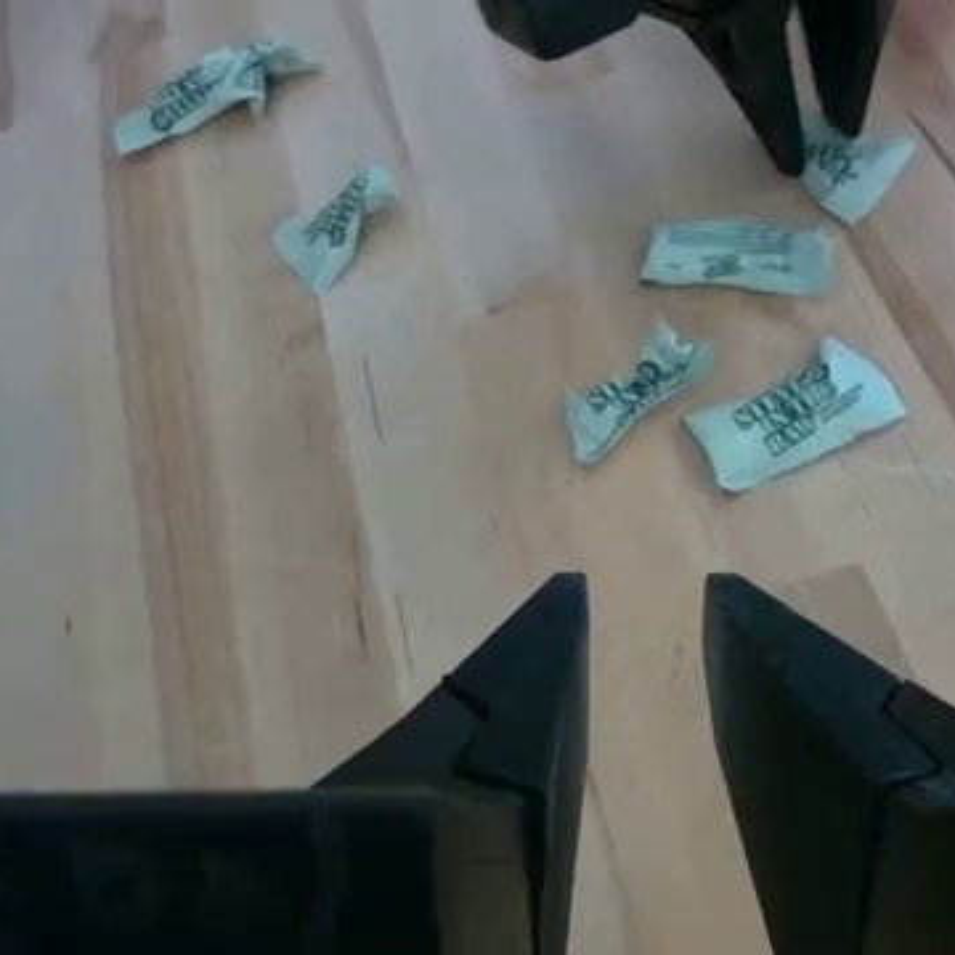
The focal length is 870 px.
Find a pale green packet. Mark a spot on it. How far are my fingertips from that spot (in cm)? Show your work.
Where the fingertips would meet: pixel (664, 620), depth ~ 10.9 cm
Pale green packet: pixel (600, 412), depth ~ 26.2 cm
Forward = object depth - fingertip depth = 26.2 - 10.9 = 15.3 cm
Right of the fingertips ~ -0.4 cm
Down from the fingertips ~ -3.7 cm
Distance = sqrt(forward**2 + right**2 + down**2) = sqrt(15.3**2 + (-0.4)**2 + (-3.7)**2) = 15.7 cm
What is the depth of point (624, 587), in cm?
24.6
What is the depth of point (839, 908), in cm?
6.9
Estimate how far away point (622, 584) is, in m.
0.247
